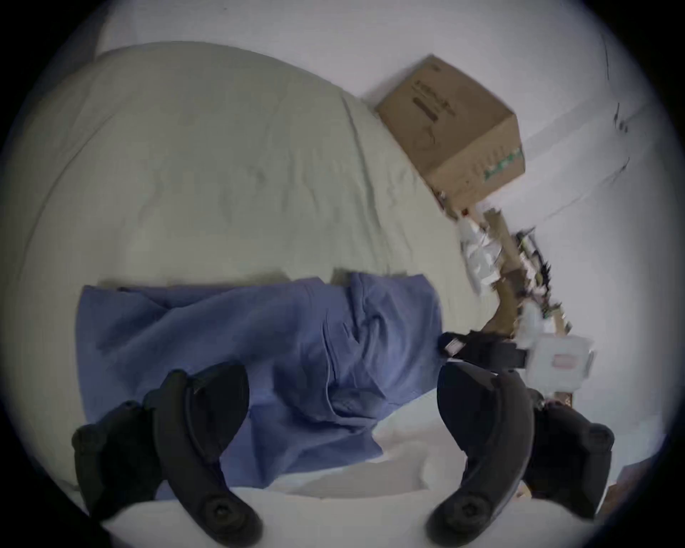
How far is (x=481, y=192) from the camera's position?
0.868 meters

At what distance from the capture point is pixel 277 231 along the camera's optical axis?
20.4 cm

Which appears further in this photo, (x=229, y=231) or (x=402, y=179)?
(x=402, y=179)

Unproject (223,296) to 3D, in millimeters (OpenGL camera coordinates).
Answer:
(-88, -16, -134)

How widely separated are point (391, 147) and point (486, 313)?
2.266ft

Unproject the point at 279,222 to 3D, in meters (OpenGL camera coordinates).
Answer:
(-0.068, 0.057, -0.210)

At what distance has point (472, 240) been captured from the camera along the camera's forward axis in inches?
28.22

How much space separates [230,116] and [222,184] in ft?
0.536

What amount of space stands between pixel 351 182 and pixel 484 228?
127.9 centimetres

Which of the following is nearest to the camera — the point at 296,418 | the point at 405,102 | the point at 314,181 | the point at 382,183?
the point at 296,418

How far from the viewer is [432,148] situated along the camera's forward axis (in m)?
0.679

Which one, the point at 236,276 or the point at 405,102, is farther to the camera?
the point at 405,102

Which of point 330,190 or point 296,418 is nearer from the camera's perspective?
point 296,418

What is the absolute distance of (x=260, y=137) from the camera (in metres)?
0.241

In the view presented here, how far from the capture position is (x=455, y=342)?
230 mm

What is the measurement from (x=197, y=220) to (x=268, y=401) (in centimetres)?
16.7

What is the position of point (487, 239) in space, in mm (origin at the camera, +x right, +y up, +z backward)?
(666, 161, -772)

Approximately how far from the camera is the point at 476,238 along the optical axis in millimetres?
716

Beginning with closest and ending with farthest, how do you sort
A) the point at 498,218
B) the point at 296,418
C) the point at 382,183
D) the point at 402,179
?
1. the point at 296,418
2. the point at 382,183
3. the point at 402,179
4. the point at 498,218

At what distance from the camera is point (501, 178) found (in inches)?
29.75

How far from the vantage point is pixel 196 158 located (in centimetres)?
16.7

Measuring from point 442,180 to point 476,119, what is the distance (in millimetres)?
316

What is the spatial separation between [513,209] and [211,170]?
2.494 meters
